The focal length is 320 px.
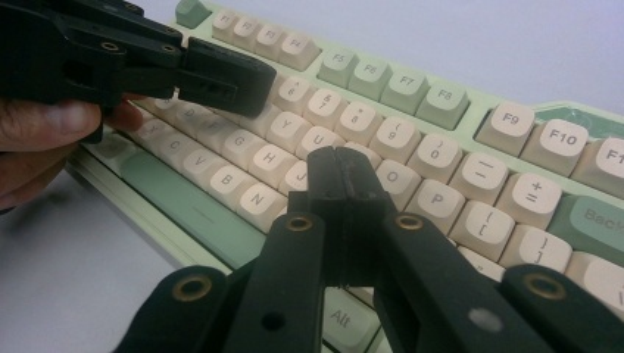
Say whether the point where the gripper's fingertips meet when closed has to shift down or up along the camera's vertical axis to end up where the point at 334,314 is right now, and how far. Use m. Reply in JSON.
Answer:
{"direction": "down", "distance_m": 0.040}

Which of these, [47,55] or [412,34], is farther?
[412,34]

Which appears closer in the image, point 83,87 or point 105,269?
point 83,87

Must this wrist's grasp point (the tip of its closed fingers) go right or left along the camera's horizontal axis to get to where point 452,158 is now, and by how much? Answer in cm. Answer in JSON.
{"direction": "right", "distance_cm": 4.8}

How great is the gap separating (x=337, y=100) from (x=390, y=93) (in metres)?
0.025

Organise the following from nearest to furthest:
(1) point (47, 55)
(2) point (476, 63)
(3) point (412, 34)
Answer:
(1) point (47, 55) < (2) point (476, 63) < (3) point (412, 34)

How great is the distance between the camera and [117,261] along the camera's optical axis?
0.161m

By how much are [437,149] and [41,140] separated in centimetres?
15.1

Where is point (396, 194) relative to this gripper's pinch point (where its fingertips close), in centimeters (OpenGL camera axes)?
(2.5, -0.1, -1.5)

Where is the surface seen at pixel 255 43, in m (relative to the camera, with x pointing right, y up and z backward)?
(-0.033, 0.079, -0.189)

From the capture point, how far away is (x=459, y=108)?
0.463ft

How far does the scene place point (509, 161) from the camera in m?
0.130

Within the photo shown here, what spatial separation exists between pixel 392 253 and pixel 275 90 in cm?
12.1

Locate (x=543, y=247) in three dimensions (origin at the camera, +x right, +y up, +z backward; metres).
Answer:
(0.079, -0.024, -0.108)

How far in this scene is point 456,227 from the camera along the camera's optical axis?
0.390 ft

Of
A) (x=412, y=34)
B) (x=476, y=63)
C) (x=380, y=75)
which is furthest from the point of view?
(x=412, y=34)

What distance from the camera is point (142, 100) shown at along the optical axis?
181 millimetres

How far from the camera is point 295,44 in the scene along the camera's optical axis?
0.578 ft

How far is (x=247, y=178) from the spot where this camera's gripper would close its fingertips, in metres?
0.048

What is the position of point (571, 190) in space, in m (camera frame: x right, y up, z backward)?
(0.098, -0.005, -0.120)

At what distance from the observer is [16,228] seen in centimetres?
18.0

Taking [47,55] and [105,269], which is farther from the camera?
[105,269]

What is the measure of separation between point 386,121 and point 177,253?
0.107m

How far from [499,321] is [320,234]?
3.4 cm

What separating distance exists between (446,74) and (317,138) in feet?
0.367

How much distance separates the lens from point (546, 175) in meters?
0.124

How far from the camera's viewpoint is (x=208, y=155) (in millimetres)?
152
